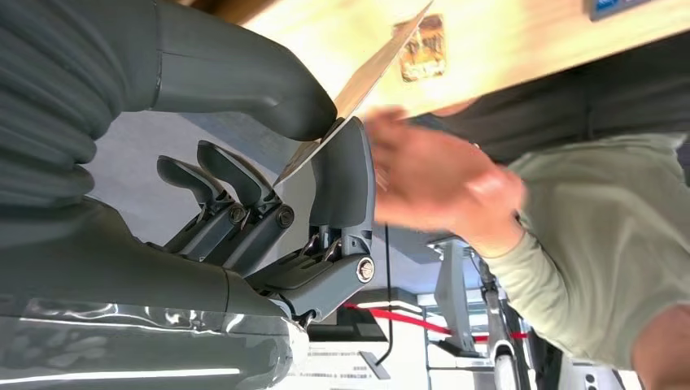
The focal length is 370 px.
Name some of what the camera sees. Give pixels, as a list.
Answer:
- thin tan card (366, 81)

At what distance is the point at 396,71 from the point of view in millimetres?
389
